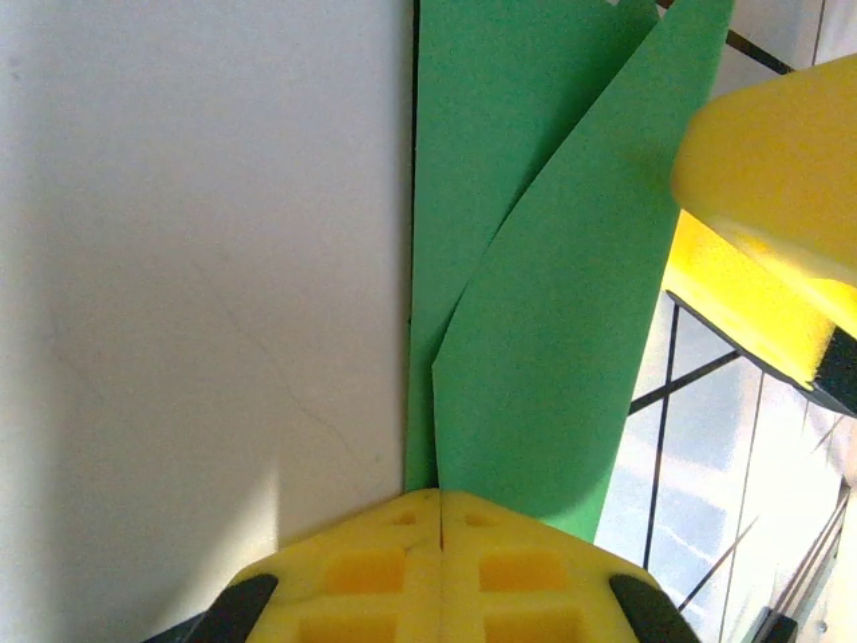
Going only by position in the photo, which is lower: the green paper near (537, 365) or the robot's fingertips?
The robot's fingertips
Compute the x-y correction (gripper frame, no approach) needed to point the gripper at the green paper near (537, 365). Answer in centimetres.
Right: 1.8 cm, up: 2.4 cm
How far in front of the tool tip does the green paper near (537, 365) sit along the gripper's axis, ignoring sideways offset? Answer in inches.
0.5 in
